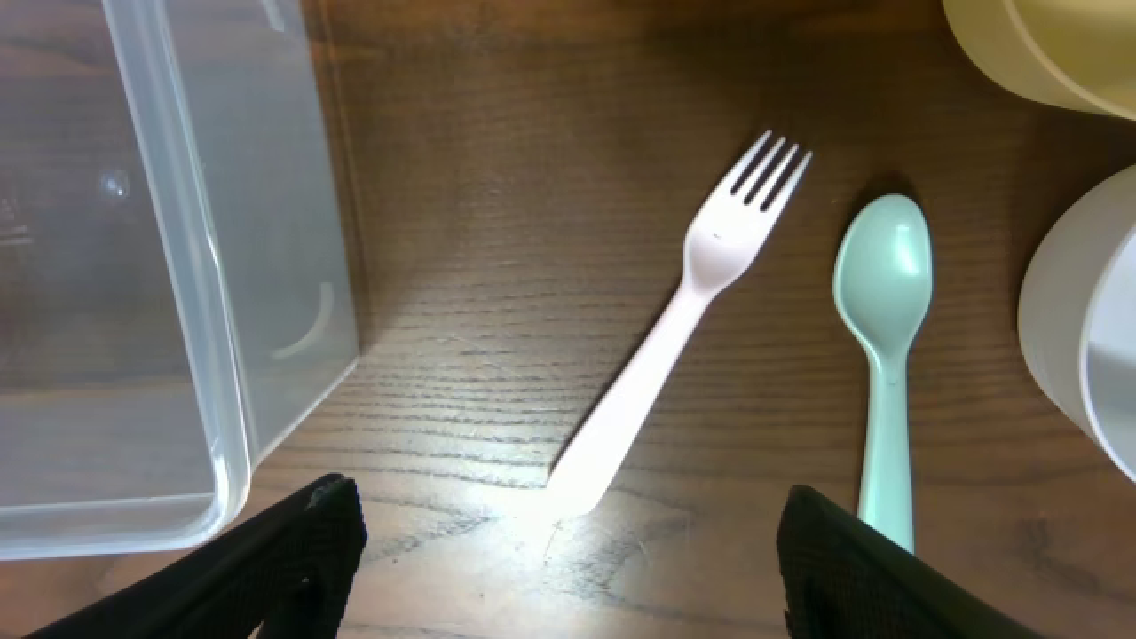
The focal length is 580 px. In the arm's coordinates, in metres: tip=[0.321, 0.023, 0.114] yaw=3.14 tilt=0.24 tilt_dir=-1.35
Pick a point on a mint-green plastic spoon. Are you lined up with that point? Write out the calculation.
Mint-green plastic spoon: at (881, 281)
Spot straight below the gripper: (582, 343)
Offset right in the image ≈ 0.104 m
Offset up in the image ≈ 0.026 m
Image right, in the arm's axes = (cos(yaw), sin(yaw)) = (cos(3.14), sin(3.14)) = (-1.000, 0.002)
Image up, in the arm's axes = (-sin(yaw), cos(yaw)) = (-0.002, -1.000)
Move = offset right × image right + offset up × image up = 0.104 × (-1.000, 0.002) + 0.026 × (-0.002, -1.000) = (-0.104, -0.026) m
Goal = tip + move = (0.321, 0.023) + (-0.104, -0.026) = (0.217, -0.003) m
Distance to move = √((-0.104)² + (-0.026)²) = 0.107 m
Lined up (within 0.02 m)? 0.107 ≥ 0.02, so no
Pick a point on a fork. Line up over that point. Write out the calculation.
Fork: at (748, 201)
Spot straight below the gripper: (582, 343)
Offset right in the image ≈ 0.058 m
Offset up in the image ≈ 0.053 m
Image right, in the arm's axes = (cos(yaw), sin(yaw)) = (cos(3.14), sin(3.14)) = (-1.000, 0.002)
Image up, in the arm's axes = (-sin(yaw), cos(yaw)) = (-0.002, -1.000)
Move = offset right × image right + offset up × image up = 0.058 × (-1.000, 0.002) + 0.053 × (-0.002, -1.000) = (-0.058, -0.053) m
Goal = tip + move = (0.321, 0.023) + (-0.058, -0.053) = (0.263, -0.030) m
Distance to move = √((-0.058)² + (-0.053)²) = 0.079 m
Lined up to begin with (within 0.02 m)? 0.079 ≥ 0.02, so no
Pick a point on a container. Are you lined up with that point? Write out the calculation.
Container: at (160, 425)
Spot straight below the gripper: (582, 343)
Offset right in the image ≈ -0.177 m
Offset up in the image ≈ -0.040 m
Image right, in the arm's axes = (cos(yaw), sin(yaw)) = (cos(3.14), sin(3.14)) = (-1.000, 0.002)
Image up, in the arm's axes = (-sin(yaw), cos(yaw)) = (-0.002, -1.000)
Move = offset right × image right + offset up × image up = -0.177 × (-1.000, 0.002) + (-0.040) × (-0.002, -1.000) = (0.177, 0.040) m
Goal = tip + move = (0.321, 0.023) + (0.177, 0.040) = (0.498, 0.063) m
Distance to move = √(0.177² + 0.040²) = 0.181 m
Lined up (within 0.02 m)? 0.181 ≥ 0.02, so no
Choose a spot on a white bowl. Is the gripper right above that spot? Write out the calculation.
White bowl: at (1078, 286)
Spot straight below the gripper: (582, 343)
Offset right in the image ≈ 0.148 m
Offset up in the image ≈ 0.029 m
Image right, in the arm's axes = (cos(yaw), sin(yaw)) = (cos(3.14), sin(3.14)) = (-1.000, 0.002)
Image up, in the arm's axes = (-sin(yaw), cos(yaw)) = (-0.002, -1.000)
Move = offset right × image right + offset up × image up = 0.148 × (-1.000, 0.002) + 0.029 × (-0.002, -1.000) = (-0.148, -0.029) m
Goal = tip + move = (0.321, 0.023) + (-0.148, -0.029) = (0.173, -0.006) m
Distance to move = √((-0.148)² + (-0.029)²) = 0.151 m
Lined up (within 0.02 m)? 0.151 ≥ 0.02, so no
